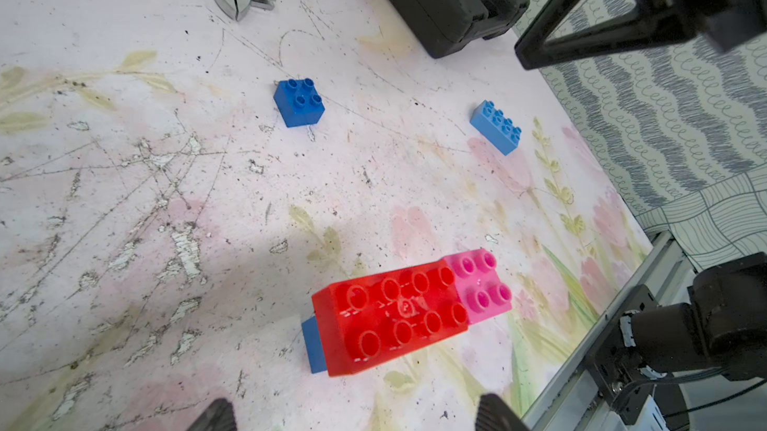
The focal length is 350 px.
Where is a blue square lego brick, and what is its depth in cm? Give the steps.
Position in the image: (497, 127)
Edge pixels: (476, 108), (516, 146)
Apparent span = sqrt((516 - 476)^2 + (146 - 108)^2) = 55 px
True span: about 6.8 cm
Distance from the camera = focal length * true span / apparent span = 350 * 6.8 / 55 = 43.3 cm
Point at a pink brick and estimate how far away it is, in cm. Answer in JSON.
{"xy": [483, 293], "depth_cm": 16.4}
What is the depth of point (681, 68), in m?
0.549
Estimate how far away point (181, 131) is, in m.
0.256
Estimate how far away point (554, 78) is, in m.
0.690
